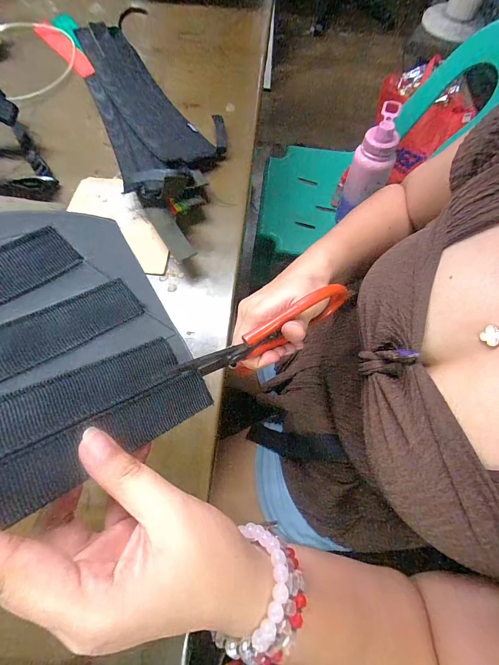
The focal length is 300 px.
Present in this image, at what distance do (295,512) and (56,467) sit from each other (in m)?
0.378

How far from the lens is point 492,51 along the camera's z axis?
1.873 feet

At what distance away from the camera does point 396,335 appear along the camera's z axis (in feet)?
0.754

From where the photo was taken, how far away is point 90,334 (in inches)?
6.58

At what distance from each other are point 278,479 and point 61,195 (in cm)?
54.4

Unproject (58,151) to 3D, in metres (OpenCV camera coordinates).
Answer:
(-0.313, -0.297, 0.488)

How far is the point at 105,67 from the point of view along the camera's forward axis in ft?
1.561

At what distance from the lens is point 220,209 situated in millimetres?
441

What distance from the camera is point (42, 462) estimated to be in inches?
5.30

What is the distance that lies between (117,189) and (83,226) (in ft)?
1.047

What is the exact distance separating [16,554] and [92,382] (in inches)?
2.96

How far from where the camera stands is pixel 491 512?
16.0cm

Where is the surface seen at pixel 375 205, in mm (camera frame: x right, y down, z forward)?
(146, -147, 344)

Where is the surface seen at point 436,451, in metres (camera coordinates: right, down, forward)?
(0.116, 0.074, 0.185)

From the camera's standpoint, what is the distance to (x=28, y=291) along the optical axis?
0.515 ft

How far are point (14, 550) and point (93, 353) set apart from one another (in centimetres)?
8.8

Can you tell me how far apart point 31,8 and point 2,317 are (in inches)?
40.07

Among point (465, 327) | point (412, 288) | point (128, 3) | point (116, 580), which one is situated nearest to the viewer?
point (116, 580)

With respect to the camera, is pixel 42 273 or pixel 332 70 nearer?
pixel 42 273

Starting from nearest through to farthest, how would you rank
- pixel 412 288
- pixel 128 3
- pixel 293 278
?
pixel 412 288
pixel 293 278
pixel 128 3

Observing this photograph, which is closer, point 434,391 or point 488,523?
point 488,523

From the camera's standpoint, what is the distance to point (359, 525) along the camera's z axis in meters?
0.386
